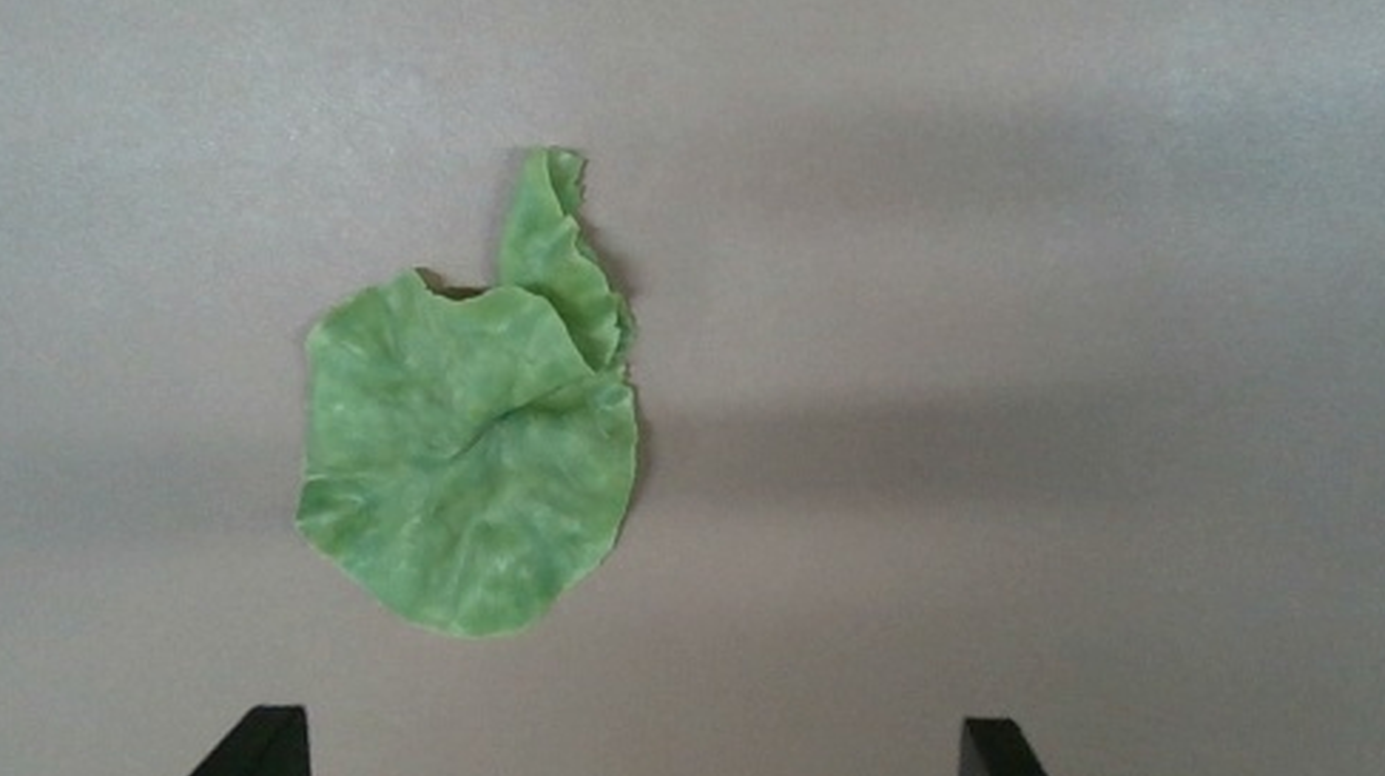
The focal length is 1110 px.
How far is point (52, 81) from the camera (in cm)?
31.9
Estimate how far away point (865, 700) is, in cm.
35.9
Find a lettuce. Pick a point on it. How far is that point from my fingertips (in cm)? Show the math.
Where the fingertips would meet: pixel (636, 770), depth ~ 16.4 cm
Lettuce: pixel (470, 456), depth ~ 33.7 cm
Forward = object depth - fingertip depth = 33.7 - 16.4 = 17.3 cm
Right of the fingertips ~ -6.2 cm
Down from the fingertips ~ -3.1 cm
Distance = sqrt(forward**2 + right**2 + down**2) = sqrt(17.3**2 + (-6.2)**2 + (-3.1)**2) = 18.6 cm
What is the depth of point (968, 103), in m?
0.326
